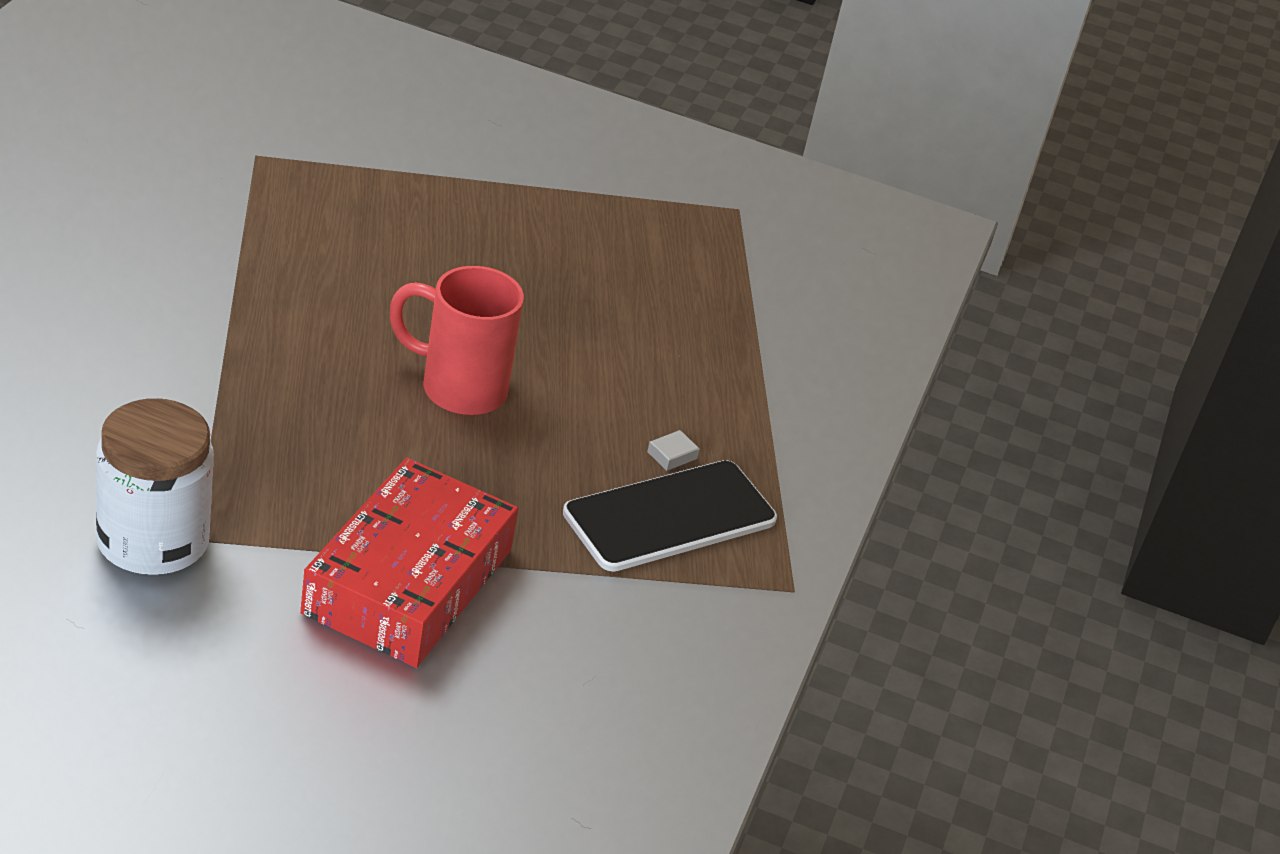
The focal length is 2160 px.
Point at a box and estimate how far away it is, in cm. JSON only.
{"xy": [408, 561], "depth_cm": 148.0}
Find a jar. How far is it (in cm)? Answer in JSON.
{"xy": [154, 486], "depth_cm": 143.5}
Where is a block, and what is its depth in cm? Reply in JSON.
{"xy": [673, 450], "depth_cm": 166.6}
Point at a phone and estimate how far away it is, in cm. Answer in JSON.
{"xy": [668, 515], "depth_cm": 161.5}
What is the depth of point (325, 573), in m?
1.458
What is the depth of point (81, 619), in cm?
145.1
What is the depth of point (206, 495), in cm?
147.3
